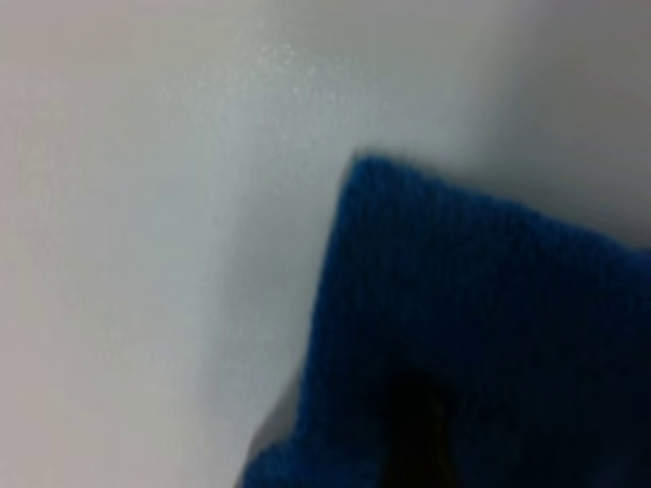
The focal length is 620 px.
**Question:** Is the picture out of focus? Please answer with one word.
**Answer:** Yes

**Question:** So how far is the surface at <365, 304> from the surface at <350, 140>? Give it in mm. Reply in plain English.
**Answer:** It comes to 31 mm.

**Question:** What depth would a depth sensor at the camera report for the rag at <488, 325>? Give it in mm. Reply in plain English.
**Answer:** About 117 mm from the camera.

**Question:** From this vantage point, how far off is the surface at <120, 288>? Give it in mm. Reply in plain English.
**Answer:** Roughly 123 mm.

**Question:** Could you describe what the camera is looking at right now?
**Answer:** The view is a blurry close-up of a dark blue, soft-looking piece of cloth on a pale, smooth surface. The cloth fills the lower right, with one corner pointing up toward the middle, and a very dark patch sits near the bottom edge.

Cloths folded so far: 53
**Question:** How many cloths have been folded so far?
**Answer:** 53 cloths

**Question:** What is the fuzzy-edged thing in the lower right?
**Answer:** It looks like a piece of soft blue cloth, such as a rag or towel.

